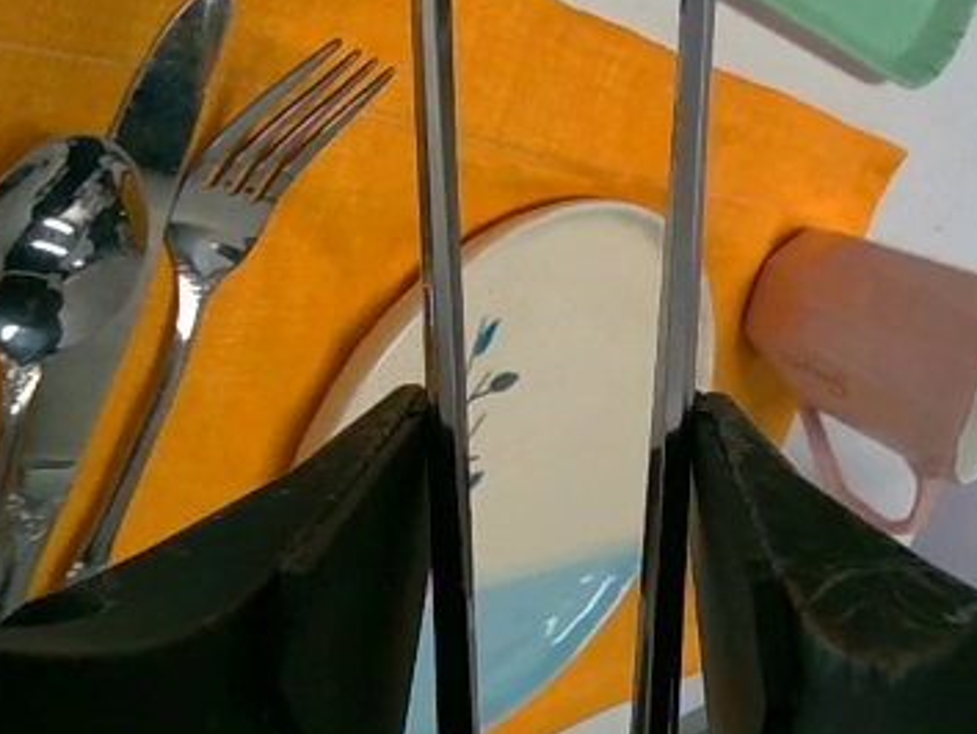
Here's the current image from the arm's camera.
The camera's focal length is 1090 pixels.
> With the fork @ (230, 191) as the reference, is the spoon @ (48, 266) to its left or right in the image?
left
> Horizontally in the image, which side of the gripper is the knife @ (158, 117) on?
left
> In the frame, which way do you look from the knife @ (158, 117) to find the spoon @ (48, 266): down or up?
down
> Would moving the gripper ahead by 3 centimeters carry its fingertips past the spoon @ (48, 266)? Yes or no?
no
